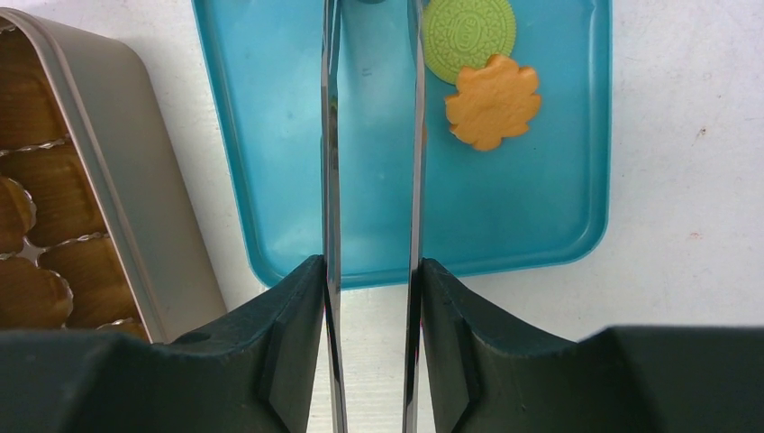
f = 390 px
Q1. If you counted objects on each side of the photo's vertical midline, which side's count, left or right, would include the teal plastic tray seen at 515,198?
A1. right

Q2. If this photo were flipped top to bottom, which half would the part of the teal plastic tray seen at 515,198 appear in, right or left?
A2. right

